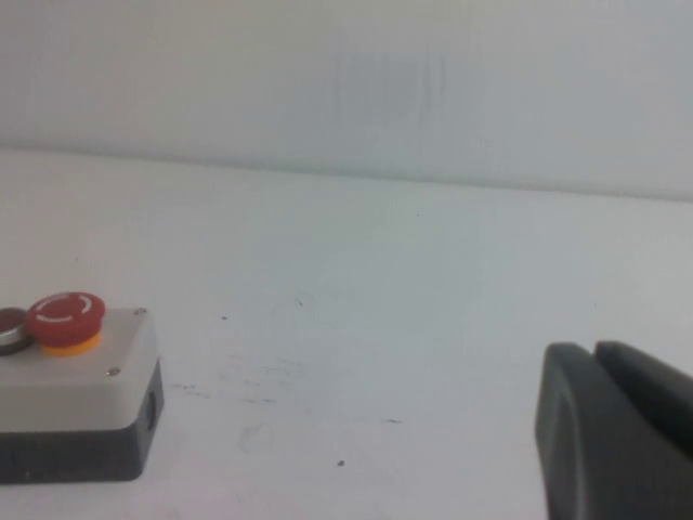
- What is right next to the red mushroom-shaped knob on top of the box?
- A dark round button with a metallic rim is just to its left.
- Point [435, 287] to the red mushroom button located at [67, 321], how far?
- 28.3 centimeters.
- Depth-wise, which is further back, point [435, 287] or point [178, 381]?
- Point [435, 287].
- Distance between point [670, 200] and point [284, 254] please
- 40.1 centimeters.
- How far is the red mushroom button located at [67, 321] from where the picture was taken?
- 33.0 centimeters.
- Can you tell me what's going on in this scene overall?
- A pale, scuffed surface stretches back to a plain light wall, with most of it left bare. On the left is a grey and black box with a red mushroom-shaped button on top, partly cut off by the frame. A dark, rounded shape, probably part of the gripper, pokes in at the lower right.
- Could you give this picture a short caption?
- A control box sits at the edge of a mostly empty white surface.
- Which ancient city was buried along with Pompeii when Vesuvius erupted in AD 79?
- Herculaneum
